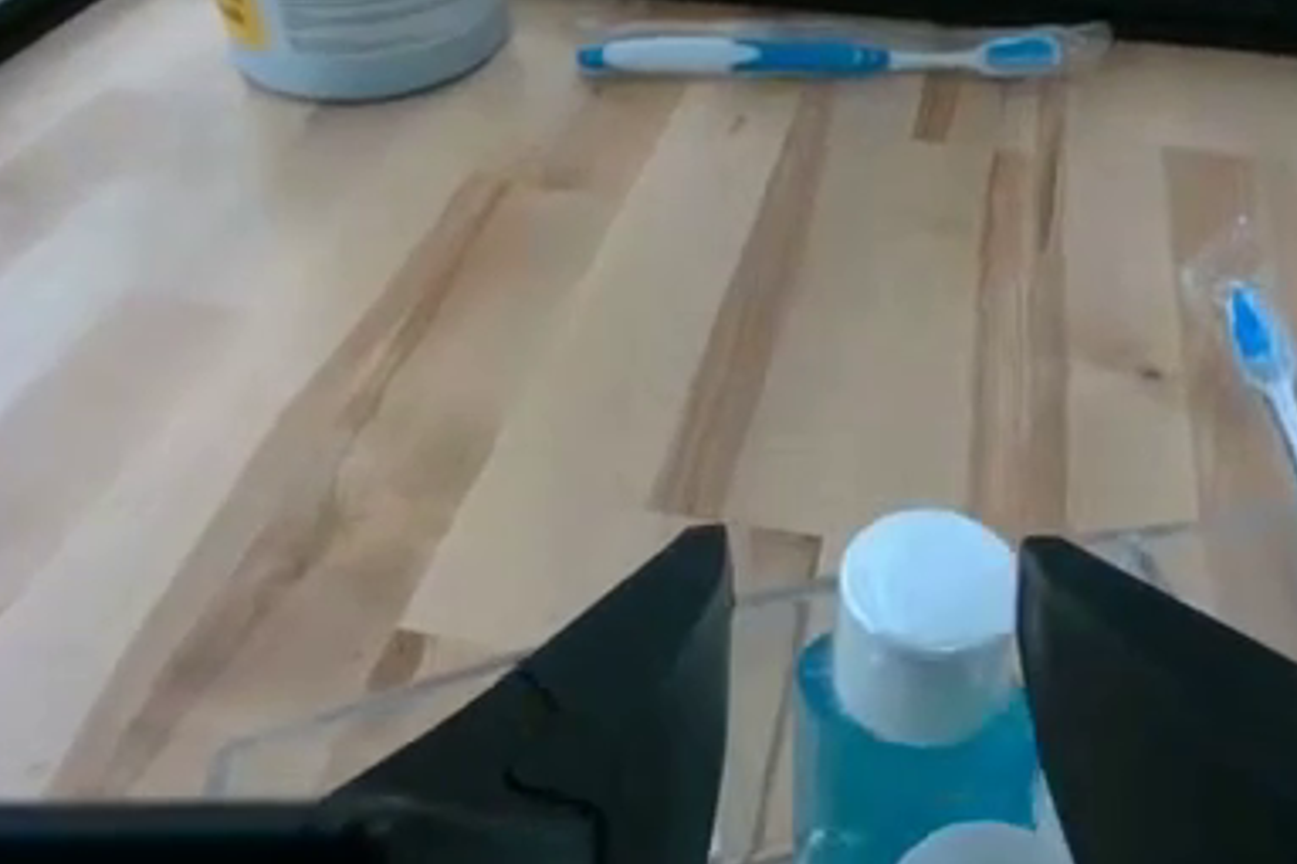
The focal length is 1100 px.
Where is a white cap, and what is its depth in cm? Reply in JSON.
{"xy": [926, 564], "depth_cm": 13.3}
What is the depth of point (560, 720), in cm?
6.8
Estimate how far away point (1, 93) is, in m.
0.414
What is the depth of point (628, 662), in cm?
7.7
